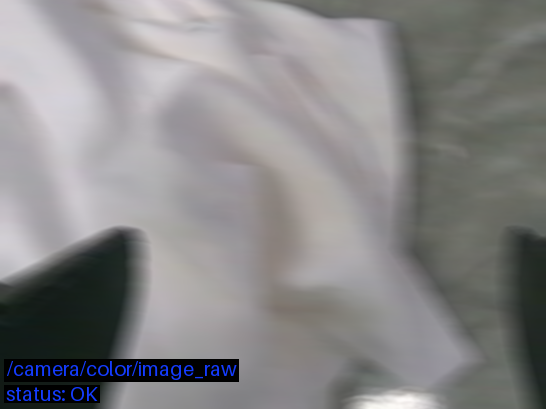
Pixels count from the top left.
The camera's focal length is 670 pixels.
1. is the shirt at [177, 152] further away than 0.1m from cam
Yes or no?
yes
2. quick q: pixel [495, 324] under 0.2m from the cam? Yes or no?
no
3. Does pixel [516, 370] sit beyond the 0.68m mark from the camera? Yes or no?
no
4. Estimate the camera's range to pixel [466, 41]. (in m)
It's 0.30m away.
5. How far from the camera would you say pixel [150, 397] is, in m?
Approximately 0.32m.
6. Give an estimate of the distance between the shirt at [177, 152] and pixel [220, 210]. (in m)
About 0.03m, straight-line.
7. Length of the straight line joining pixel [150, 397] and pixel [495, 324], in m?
They're about 0.16m apart.
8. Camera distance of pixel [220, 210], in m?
The camera is 0.30m from pixel [220, 210].
